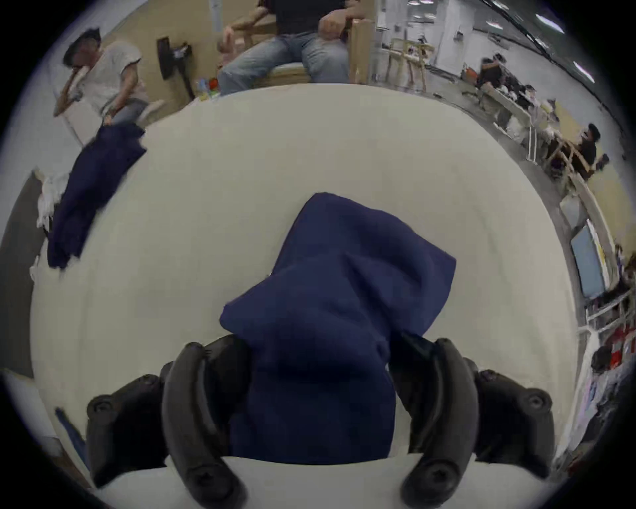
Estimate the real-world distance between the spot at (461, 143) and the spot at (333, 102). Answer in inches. approx 8.1 in
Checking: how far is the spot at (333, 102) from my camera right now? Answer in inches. Approximately 9.0 in.
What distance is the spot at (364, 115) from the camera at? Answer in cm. Around 20.8 cm.
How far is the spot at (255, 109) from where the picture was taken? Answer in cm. Roughly 23.0 cm from the viewpoint.
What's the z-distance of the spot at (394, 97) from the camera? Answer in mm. The depth is 257 mm.
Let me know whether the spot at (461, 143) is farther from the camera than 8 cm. Yep.
